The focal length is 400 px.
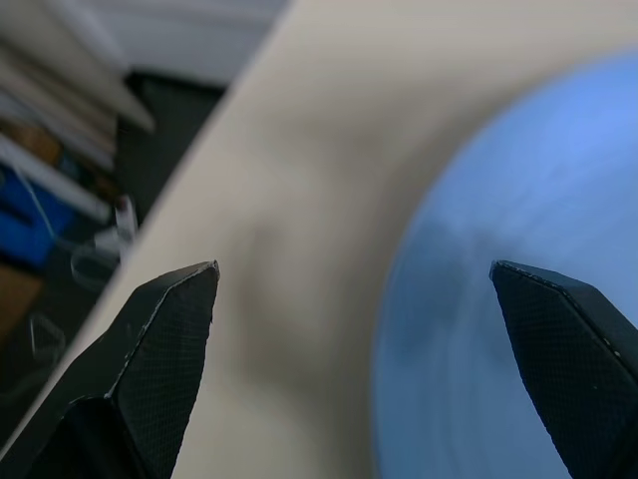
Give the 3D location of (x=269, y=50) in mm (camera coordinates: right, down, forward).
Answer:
(-22, -85, 175)

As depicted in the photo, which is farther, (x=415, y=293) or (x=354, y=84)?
(x=354, y=84)

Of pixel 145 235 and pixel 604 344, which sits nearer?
pixel 604 344

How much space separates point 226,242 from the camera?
0.140 meters

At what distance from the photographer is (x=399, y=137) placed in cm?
14.2

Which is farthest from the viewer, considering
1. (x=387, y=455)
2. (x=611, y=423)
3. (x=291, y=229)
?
(x=291, y=229)

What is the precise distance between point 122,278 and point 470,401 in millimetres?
123

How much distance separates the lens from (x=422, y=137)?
0.139 meters

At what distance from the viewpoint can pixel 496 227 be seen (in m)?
0.115

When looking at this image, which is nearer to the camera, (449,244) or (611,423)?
(611,423)

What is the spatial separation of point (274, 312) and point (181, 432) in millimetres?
52

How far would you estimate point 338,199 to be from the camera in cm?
13.8

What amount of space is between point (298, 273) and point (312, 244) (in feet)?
0.036

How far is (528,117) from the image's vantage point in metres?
0.114

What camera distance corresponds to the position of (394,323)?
103 millimetres

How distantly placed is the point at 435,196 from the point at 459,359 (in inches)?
1.77

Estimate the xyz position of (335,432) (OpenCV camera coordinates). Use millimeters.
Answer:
(5, 54, 110)

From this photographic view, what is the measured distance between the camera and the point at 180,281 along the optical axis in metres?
0.081

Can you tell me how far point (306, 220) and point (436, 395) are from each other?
2.71 inches

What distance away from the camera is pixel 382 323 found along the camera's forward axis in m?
0.102

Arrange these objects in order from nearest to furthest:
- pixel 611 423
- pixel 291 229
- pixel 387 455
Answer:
pixel 611 423
pixel 387 455
pixel 291 229

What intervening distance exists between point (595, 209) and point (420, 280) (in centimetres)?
6.0

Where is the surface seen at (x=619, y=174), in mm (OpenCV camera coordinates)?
(92, -20, 118)
